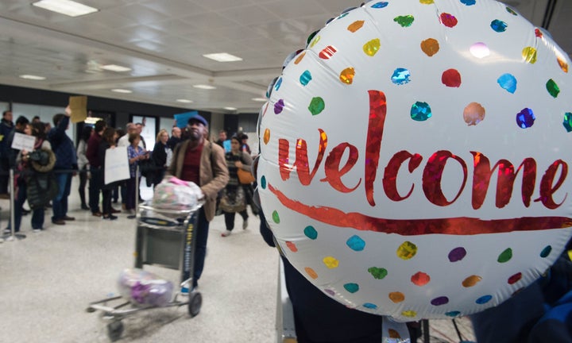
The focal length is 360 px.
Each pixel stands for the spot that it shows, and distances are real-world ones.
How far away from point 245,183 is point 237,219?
125 centimetres

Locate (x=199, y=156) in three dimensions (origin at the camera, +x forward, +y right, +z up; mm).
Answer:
(2871, -688, 116)

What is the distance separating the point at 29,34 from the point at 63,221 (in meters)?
3.90

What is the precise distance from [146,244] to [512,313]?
7.37 ft

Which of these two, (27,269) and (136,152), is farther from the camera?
(136,152)

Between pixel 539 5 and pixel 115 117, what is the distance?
1558 cm

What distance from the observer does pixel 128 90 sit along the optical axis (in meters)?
13.7

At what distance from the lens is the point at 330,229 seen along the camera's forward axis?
2.18 feet

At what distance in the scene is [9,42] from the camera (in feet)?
24.1

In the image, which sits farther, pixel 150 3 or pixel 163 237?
pixel 150 3

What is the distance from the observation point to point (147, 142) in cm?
1747

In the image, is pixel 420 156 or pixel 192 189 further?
pixel 192 189

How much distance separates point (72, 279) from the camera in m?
3.19

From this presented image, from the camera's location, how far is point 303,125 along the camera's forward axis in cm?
67

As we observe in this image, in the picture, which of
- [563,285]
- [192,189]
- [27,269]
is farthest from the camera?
[27,269]

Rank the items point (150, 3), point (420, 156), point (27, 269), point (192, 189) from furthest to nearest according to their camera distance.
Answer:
1. point (150, 3)
2. point (27, 269)
3. point (192, 189)
4. point (420, 156)

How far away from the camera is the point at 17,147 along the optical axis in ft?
14.7

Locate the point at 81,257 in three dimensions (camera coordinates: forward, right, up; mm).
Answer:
(3756, -2116, -892)

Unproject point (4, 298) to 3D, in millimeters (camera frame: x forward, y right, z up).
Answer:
(2781, -2157, -977)

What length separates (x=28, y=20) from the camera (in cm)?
620

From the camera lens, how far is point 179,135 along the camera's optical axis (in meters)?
6.46

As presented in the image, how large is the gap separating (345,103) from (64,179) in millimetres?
5439

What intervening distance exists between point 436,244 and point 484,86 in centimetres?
28
